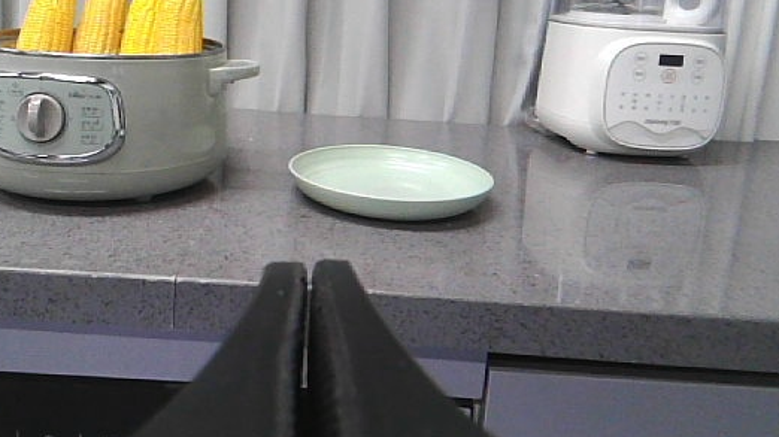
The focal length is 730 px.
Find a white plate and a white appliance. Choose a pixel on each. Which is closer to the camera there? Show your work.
White plate: pixel (373, 181), depth ≈ 75.3 cm
White appliance: pixel (632, 76), depth ≈ 89.8 cm
Depths: 75.3 < 89.8
Closer: white plate
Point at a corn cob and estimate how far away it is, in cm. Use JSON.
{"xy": [51, 12], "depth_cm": 74.0}
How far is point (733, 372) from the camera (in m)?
0.530
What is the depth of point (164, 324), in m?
0.519
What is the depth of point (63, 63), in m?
0.599
